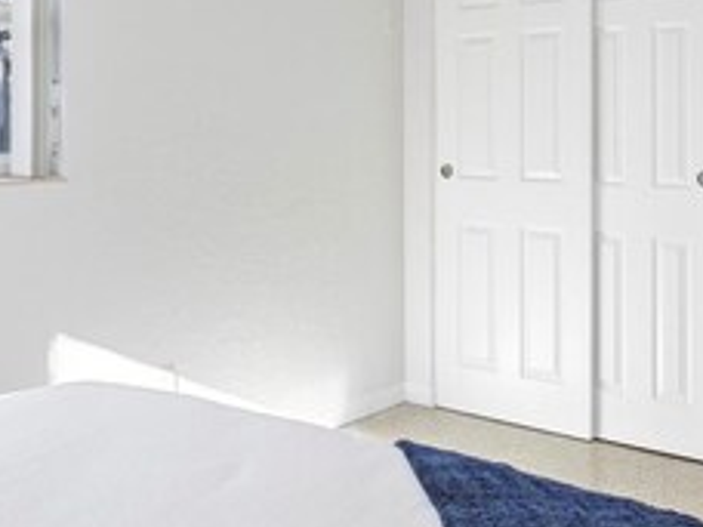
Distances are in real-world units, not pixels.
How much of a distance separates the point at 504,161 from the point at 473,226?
0.32 m

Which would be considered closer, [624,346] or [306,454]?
[306,454]

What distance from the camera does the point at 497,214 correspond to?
12.1 feet

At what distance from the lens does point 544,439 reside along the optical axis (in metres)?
3.60

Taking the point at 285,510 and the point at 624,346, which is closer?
the point at 285,510

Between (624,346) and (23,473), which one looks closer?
(23,473)

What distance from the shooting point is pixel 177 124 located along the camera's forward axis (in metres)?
2.96

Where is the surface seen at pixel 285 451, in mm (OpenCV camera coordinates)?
(-107, 301, 1562)

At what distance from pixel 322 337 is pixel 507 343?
0.77m

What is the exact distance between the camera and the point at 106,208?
110 inches

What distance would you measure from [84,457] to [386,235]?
2.46 meters

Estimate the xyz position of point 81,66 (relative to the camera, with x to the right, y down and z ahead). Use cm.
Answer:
(-81, -61, 267)

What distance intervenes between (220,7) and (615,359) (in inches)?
78.5

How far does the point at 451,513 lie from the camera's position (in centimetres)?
134

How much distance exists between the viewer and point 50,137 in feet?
8.80

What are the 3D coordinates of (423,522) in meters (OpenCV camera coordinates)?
(0.10, 0.35, 1.32)

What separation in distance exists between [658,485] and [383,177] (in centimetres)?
159

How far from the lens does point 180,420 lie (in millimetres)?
1710

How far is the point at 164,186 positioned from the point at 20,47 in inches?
24.7

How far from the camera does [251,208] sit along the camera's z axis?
3246 mm

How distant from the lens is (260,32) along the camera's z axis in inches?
125
